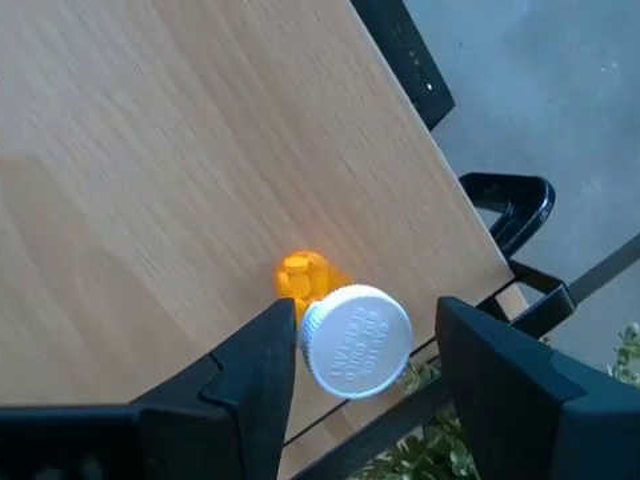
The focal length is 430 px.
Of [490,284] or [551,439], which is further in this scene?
[490,284]

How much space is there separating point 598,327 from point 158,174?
1.446 m

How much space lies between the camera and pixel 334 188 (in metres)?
0.158

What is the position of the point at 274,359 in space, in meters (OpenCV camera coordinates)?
(-0.008, 0.021, 0.078)

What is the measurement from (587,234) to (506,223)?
3.702ft

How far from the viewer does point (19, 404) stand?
156 mm

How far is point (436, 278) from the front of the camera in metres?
0.167

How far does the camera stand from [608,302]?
1251mm

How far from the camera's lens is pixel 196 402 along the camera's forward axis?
5.9cm

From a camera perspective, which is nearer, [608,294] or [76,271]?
[76,271]

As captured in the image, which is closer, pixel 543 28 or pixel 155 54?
pixel 155 54

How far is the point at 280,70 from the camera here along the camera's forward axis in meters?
0.150

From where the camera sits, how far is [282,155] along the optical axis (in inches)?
6.09

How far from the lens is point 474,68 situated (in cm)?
109.5

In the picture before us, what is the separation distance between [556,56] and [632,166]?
15.47 inches

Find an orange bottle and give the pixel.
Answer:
(344,334)

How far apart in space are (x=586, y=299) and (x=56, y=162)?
1.407 metres

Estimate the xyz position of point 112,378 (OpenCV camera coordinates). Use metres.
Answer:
(-0.075, 0.050, 0.159)
